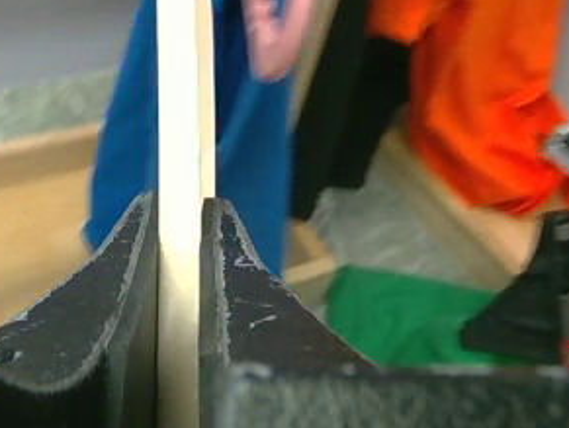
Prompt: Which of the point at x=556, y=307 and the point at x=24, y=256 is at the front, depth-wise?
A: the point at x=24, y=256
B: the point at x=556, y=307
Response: B

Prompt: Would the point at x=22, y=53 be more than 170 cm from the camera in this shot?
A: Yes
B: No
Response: B

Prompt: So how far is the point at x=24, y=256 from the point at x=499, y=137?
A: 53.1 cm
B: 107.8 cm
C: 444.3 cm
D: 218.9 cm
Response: A

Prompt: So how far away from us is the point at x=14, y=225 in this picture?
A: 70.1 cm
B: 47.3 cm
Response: A

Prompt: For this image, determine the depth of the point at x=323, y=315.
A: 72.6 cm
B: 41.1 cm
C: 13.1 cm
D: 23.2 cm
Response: A

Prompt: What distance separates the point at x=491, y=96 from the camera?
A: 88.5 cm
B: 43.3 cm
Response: A

